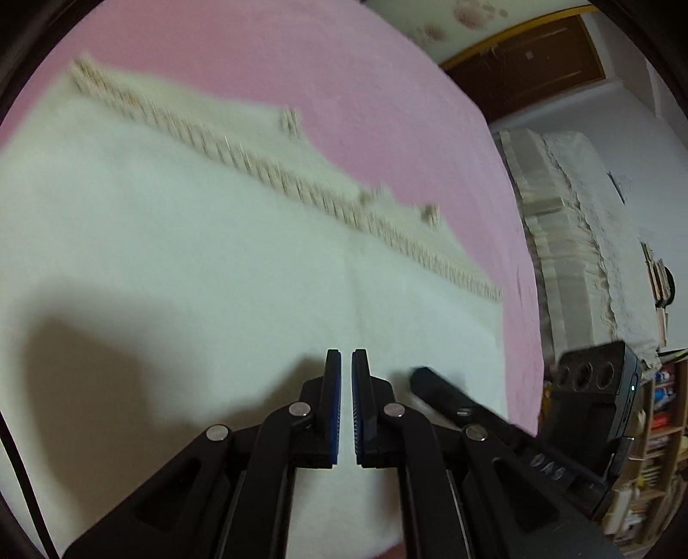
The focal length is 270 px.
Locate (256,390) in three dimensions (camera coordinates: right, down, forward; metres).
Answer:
(-0.047, 0.052, 0.131)

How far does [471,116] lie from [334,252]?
107.1 cm

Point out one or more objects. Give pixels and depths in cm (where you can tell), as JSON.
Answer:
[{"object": "pink bed", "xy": [267, 47]}, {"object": "dark wooden door", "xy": [529, 64]}, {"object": "cream fleece garment", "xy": [180, 240], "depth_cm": 12.2}]

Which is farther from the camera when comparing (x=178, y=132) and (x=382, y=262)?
(x=382, y=262)

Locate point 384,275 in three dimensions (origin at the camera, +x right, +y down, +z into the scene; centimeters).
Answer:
(3.4, -1.4, 21.9)

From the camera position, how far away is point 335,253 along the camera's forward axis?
190 millimetres

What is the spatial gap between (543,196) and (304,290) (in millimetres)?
1634

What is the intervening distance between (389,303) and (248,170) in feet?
0.479

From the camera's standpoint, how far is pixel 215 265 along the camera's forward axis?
5.24 inches

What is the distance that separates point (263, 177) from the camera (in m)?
0.161

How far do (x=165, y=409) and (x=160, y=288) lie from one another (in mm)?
60

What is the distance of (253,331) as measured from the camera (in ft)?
0.460

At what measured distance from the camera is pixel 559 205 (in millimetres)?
1074

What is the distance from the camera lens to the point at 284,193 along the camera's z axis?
0.171 meters

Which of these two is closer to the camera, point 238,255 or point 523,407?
point 238,255

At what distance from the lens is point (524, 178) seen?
125.2cm

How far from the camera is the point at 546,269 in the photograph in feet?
3.576

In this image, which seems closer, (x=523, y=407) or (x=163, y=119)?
(x=163, y=119)
